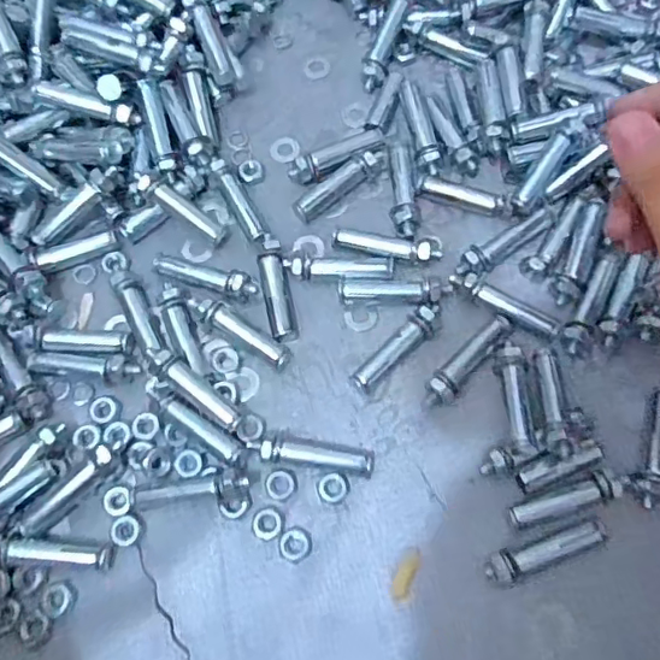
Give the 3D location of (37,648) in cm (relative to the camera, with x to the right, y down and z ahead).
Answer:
(-12.4, 13.5, 28.5)

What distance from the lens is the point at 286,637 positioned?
11.07 inches

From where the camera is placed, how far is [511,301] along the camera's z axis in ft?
1.07

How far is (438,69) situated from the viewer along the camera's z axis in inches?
15.01

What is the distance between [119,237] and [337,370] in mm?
135

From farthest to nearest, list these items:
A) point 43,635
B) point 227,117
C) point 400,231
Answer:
1. point 227,117
2. point 400,231
3. point 43,635

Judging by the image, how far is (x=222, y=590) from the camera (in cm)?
28.8

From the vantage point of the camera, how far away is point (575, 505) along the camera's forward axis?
0.942 ft

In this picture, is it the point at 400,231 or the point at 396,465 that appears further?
the point at 400,231

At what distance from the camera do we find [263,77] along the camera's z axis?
0.39 meters

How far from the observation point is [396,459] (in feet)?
1.01

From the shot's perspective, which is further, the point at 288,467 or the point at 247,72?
the point at 247,72

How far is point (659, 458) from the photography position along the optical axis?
0.29 m

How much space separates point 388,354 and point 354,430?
39 millimetres

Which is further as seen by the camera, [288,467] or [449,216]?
[449,216]

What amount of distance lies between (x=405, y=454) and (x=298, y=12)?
270 millimetres

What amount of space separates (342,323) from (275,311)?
0.03 metres

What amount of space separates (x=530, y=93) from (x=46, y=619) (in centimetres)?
34.8

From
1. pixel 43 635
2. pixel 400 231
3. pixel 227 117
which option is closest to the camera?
pixel 43 635

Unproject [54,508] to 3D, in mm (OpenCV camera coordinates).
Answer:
(-122, 79, 299)

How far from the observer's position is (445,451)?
30.8 centimetres

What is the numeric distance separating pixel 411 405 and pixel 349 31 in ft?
0.74

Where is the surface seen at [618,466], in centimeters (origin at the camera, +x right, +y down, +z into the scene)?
(12.6, 6.0, 29.3)
